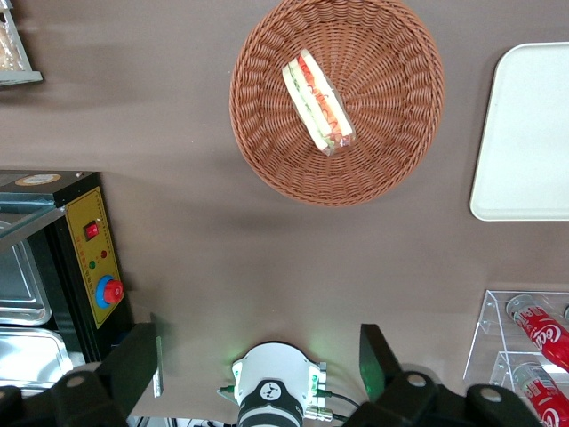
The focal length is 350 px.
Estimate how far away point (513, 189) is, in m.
0.559
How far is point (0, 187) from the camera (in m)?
0.518
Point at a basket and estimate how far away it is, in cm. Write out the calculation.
Position in the image: (372, 46)
Edges: (230, 103), (442, 103)
Apparent span = 442 - 230 = 212 px
True span ≈ 28.9 cm
Depth = focal length * true span / apparent span = 350 * 28.9 / 212 = 47.7 cm
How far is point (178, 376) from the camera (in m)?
0.787
